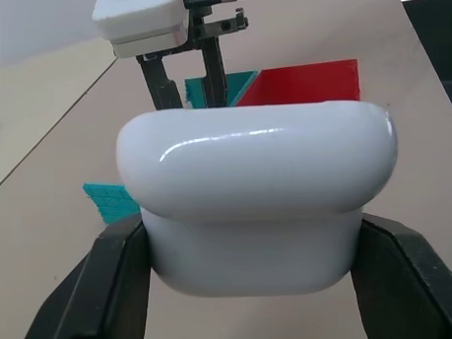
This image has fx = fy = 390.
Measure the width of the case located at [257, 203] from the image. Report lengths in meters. about 0.04 m
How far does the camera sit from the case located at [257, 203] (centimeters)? about 7 cm
